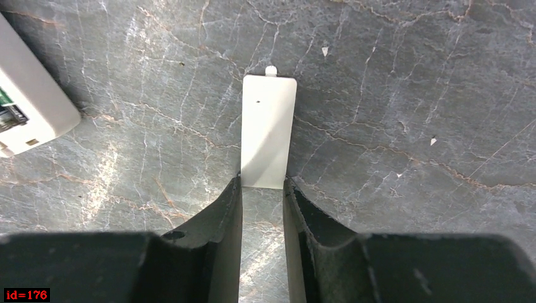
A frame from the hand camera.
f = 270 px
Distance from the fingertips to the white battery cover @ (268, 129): 3.2 cm.
